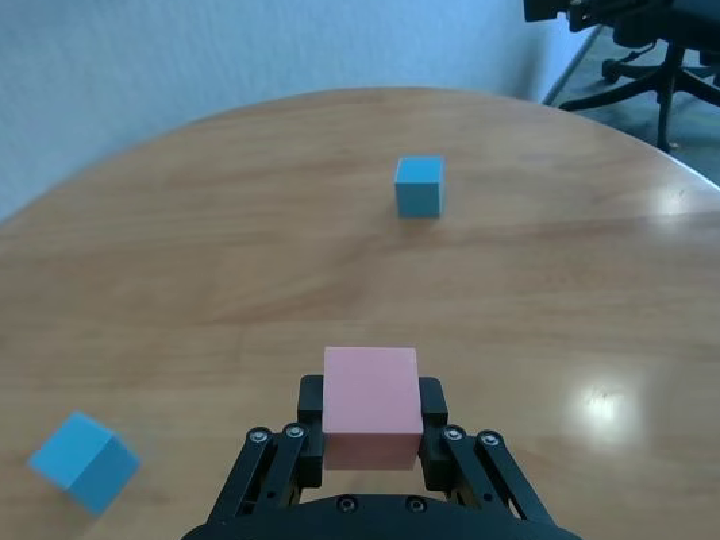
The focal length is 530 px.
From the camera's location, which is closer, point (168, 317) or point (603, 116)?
point (168, 317)

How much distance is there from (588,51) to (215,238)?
86.92 inches

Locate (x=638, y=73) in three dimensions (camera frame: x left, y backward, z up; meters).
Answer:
(-0.912, -1.754, 0.645)

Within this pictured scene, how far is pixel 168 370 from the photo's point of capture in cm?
30.4

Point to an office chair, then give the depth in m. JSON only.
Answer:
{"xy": [688, 12], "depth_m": 1.304}

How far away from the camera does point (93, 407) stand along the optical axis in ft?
0.956

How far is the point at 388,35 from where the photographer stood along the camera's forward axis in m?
0.893

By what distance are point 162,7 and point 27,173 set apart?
0.215 meters

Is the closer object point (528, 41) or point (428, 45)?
point (428, 45)

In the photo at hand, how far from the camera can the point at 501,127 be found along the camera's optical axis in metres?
0.440

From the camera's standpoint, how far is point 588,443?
24.2 cm

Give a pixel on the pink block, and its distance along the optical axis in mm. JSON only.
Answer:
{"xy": [370, 407], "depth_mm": 157}

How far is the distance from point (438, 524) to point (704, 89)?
1.919 meters

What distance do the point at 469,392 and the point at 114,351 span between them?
21.3 centimetres

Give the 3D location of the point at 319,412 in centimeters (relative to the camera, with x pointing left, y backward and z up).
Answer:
(1.2, -15.6, -4.2)

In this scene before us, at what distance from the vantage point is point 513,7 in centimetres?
136.9

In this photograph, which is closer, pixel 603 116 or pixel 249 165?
pixel 249 165

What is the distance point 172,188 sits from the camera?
445 mm

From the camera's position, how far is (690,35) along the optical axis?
4.362 feet
